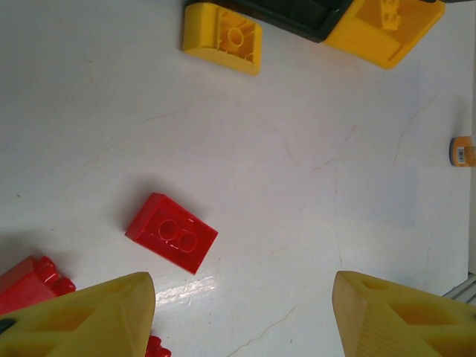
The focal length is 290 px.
<question>Hey, in this wrist-cam shot, is the red lego at 171,231 down or up from the yellow lego at 224,37?</question>
<answer>Down</answer>
<question>Which side of the yellow lego at 224,37 are the jaws on in the picture, left or right?</question>
<answer>Right</answer>
<question>Would the red lego at 171,231 need to be moved right to sit directly in line with the unmoving gripper? Yes or no?</question>
<answer>Yes</answer>
